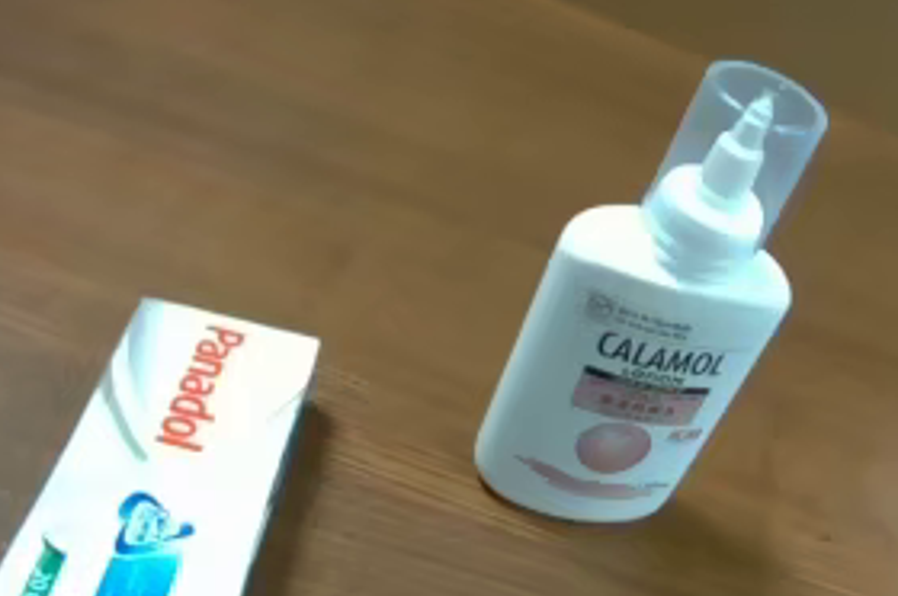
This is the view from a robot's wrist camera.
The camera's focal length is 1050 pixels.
(1) open gripper how much for the small white bottle? Tell me briefly.
Solution: I'd put it at 5.9 centimeters.
(2) I want to know how far the small white bottle is from the camera. Tell me briefly.
Solution: The small white bottle sits about 25.4 centimeters away.
